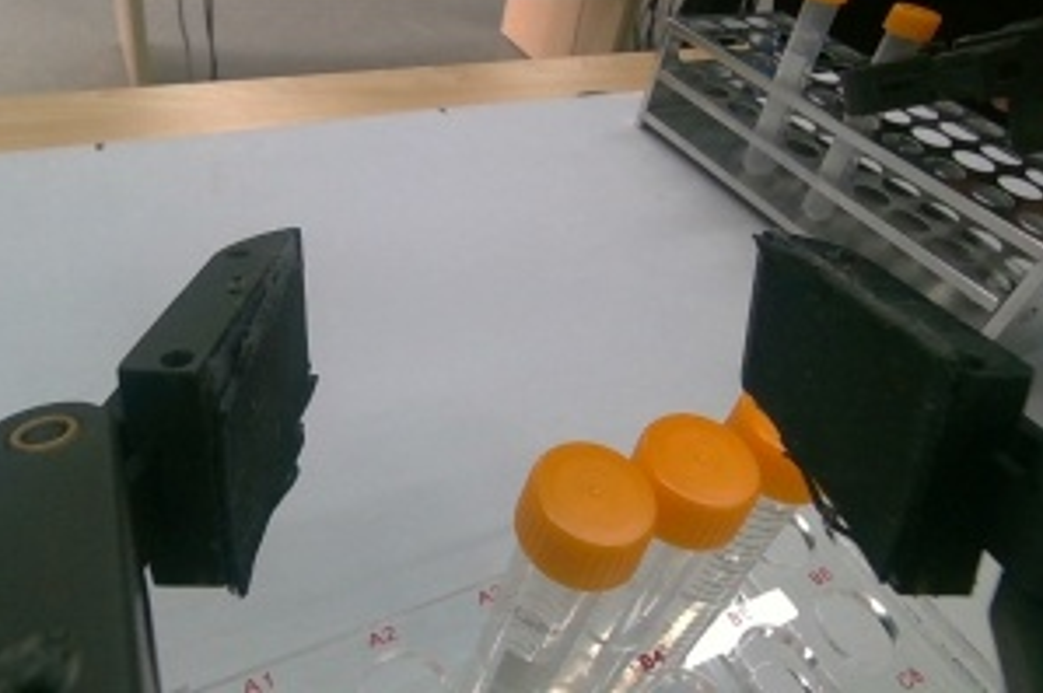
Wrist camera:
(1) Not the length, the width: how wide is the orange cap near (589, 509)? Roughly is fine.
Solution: around 2 centimeters
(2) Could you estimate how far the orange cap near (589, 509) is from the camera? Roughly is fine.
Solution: around 12 centimeters
